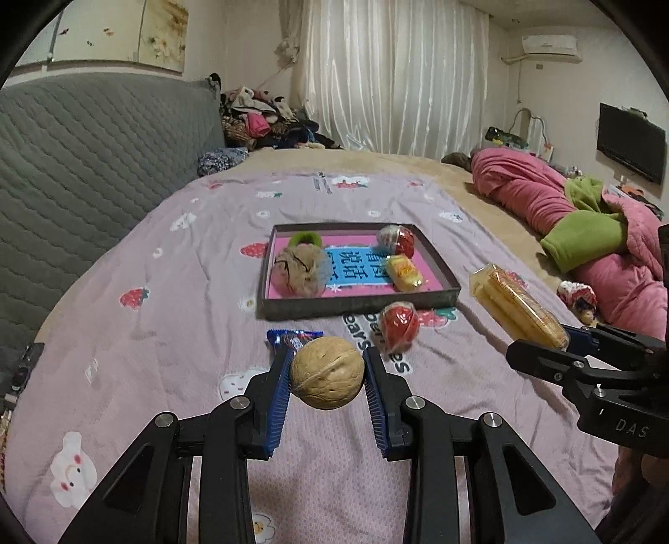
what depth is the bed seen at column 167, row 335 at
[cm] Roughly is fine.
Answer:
Roughly 30 cm.
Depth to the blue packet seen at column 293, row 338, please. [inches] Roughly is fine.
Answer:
Roughly 12 in.
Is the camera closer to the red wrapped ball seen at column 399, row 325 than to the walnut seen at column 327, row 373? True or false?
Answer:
False.
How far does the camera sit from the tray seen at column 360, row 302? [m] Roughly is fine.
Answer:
Roughly 0.36 m.
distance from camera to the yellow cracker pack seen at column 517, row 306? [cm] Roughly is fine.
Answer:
Roughly 13 cm.
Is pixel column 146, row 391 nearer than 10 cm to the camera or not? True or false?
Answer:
False.
